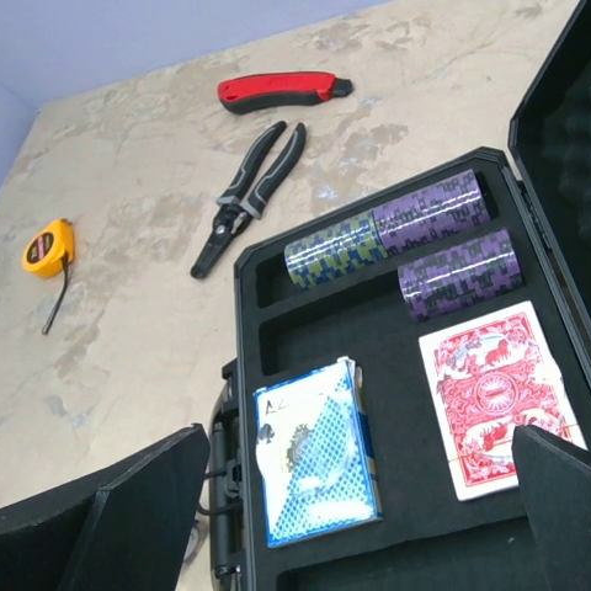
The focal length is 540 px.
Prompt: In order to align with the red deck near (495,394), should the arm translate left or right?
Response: right

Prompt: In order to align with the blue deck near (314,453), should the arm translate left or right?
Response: left

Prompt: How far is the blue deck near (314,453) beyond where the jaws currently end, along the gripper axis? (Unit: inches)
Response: 3.0 in

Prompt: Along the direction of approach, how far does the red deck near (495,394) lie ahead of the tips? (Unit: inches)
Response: 3.3 in

